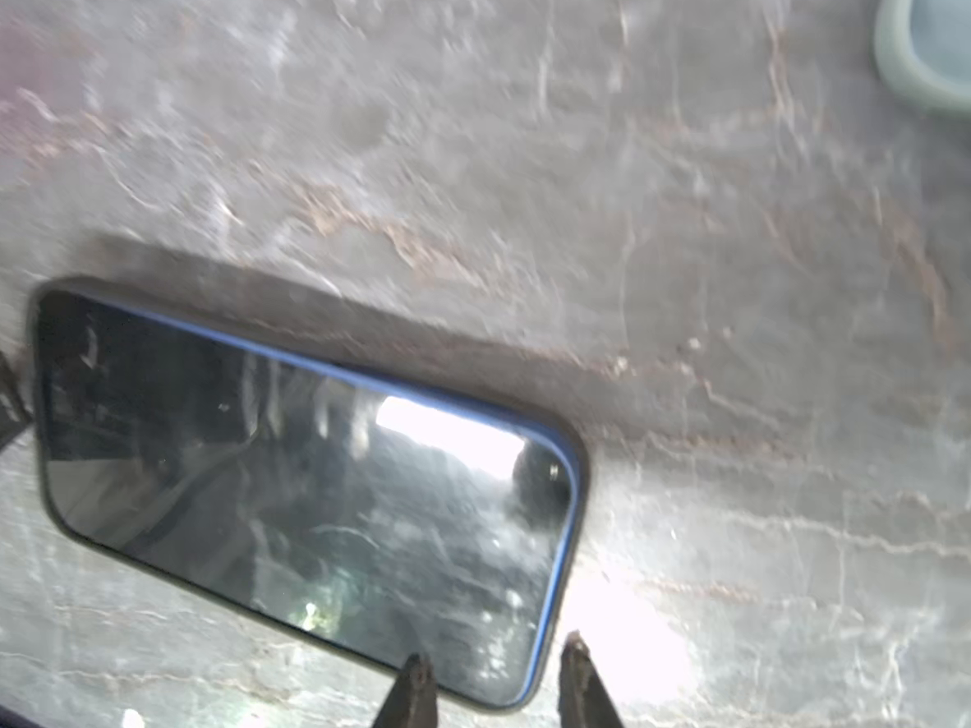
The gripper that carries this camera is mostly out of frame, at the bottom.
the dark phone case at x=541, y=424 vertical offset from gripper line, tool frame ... up 0.8 inches
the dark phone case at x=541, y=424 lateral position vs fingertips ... right 0.5 inches
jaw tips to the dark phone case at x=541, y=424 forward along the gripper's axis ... 1.8 inches
